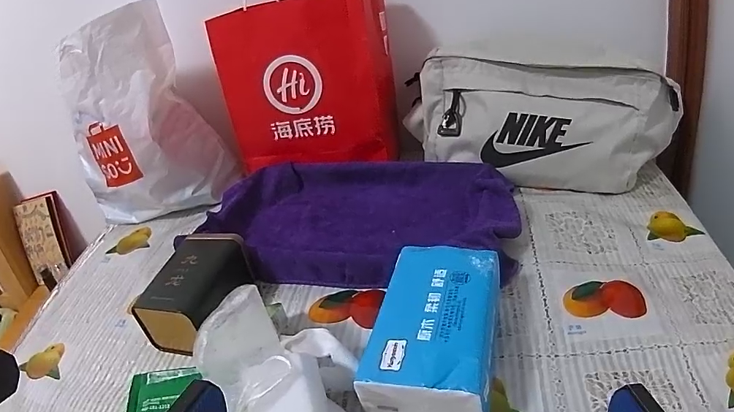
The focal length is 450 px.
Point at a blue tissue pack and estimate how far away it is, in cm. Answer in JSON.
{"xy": [426, 367], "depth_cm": 29.5}
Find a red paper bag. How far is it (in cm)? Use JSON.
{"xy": [304, 67], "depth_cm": 54.2}
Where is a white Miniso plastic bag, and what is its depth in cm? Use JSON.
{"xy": [150, 155], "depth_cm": 53.3}
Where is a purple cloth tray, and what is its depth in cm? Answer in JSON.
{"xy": [324, 225], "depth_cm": 55.1}
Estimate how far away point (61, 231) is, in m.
0.80
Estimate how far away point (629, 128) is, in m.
0.52
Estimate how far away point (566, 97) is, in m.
0.53
